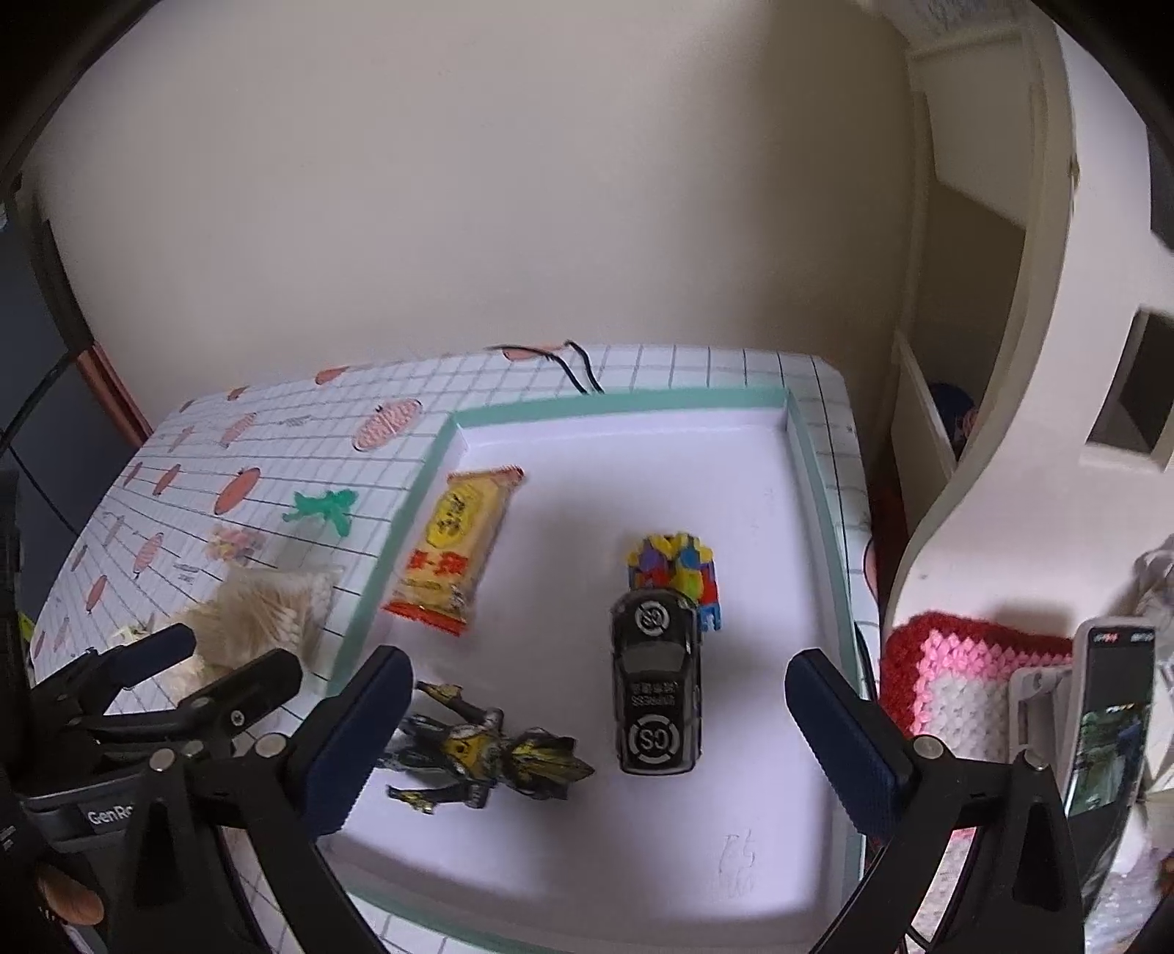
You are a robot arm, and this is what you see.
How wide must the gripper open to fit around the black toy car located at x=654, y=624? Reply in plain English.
I'd put it at 3.0 cm.
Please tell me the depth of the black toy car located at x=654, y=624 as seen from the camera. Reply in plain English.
Roughly 15.7 cm from the viewpoint.
